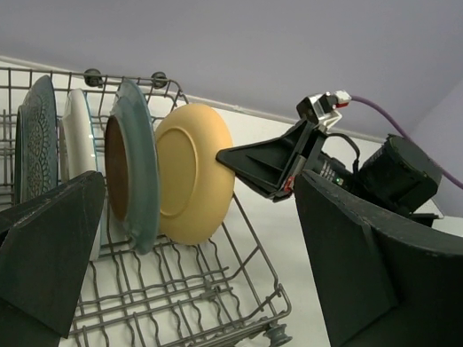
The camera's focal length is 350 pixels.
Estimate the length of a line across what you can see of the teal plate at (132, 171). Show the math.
Real span ≈ 21.0 cm
Edges: (122, 81), (140, 253)
Span in pixels = √((140 − 122)² + (253 − 81)²) = 173 px
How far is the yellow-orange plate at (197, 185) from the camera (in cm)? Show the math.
Real span ≈ 17.4 cm
Edges: (191, 104), (200, 242)
Span in pixels = √((200 − 191)² + (242 − 104)²) = 138 px
Depth = focal length × real span / span in pixels = 350 × 17.4 / 138 = 44.1 cm
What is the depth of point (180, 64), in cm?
75.9
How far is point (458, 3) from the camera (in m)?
0.747
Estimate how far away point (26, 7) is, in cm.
63.7
